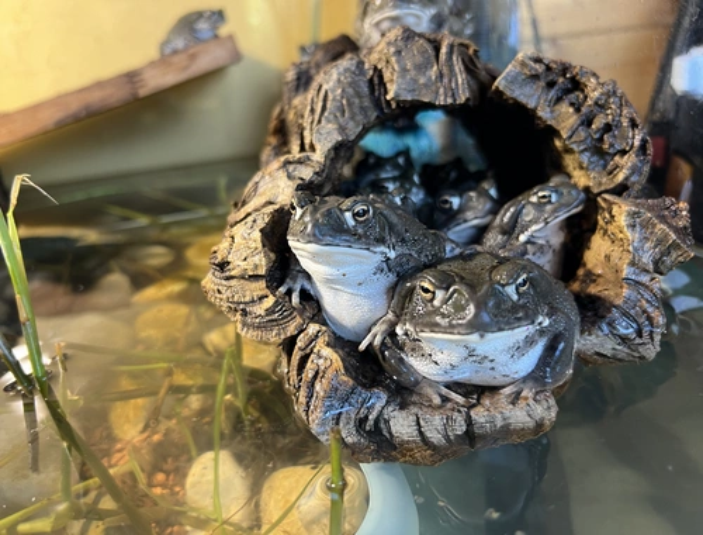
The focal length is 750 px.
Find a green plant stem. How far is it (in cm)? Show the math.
Position in the image: (218, 438)
Edge pixels: (218, 523), (225, 355)
Size in pixels = √((225 − 218)² + (523 − 355)²) = 168 px
Real size ≈ 8.7 cm
Distance from the camera = focal length × real size ÷ size in pixels = 750 × 8.7 ÷ 168 = 38.8 cm
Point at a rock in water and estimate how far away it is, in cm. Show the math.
Position in the image: (227, 487)
Edge pixels: (193, 463), (253, 515)
Size in pixels = √((253 − 193)² + (515 − 463)²) = 79 px
Real size ≈ 3.7 cm
Distance from the camera = focal length × real size ÷ size in pixels = 750 × 3.7 ÷ 79 = 35.1 cm
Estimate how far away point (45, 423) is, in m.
0.381
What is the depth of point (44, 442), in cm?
36.9
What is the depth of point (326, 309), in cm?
34.6
